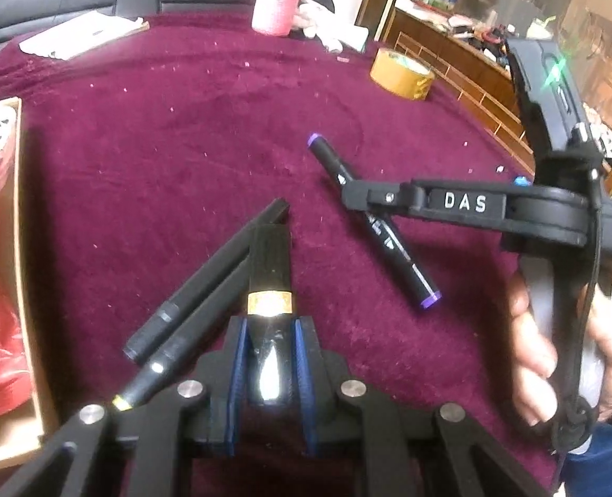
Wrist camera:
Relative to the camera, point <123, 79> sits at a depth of 31 centimetres.
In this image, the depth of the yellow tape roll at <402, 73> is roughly 47 centimetres.
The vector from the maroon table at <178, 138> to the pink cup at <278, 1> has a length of 42 centimetres.
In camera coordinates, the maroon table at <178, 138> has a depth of 26 centimetres.
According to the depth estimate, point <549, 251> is 12 centimetres from the camera.
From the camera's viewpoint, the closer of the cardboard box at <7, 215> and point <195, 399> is point <195, 399>.
